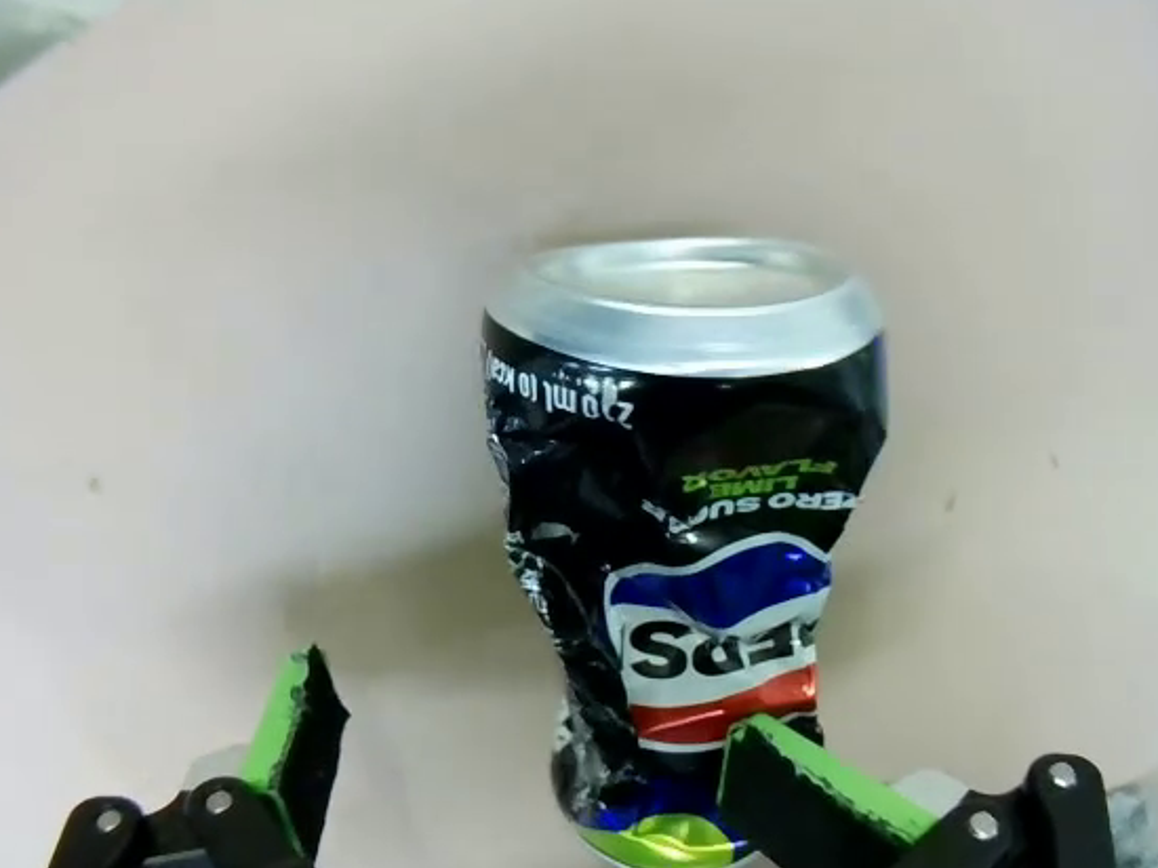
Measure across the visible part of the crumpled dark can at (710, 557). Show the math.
True size ~ 5.0 cm
Endpoints: (511, 564), (831, 554)
Apparent size = sqrt((831 - 511)**2 + (564 - 554)**2) = 320 px
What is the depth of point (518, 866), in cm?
17.1
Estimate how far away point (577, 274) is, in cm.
11.8
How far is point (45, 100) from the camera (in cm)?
12.7
